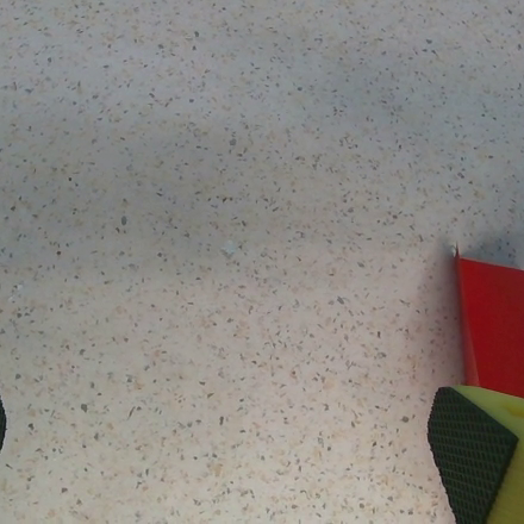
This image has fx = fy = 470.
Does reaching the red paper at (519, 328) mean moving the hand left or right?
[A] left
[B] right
B
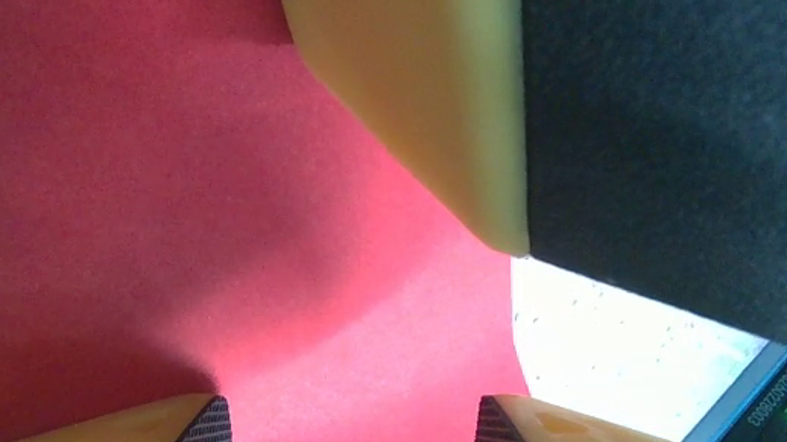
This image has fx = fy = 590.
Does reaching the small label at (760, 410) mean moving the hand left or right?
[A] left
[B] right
B
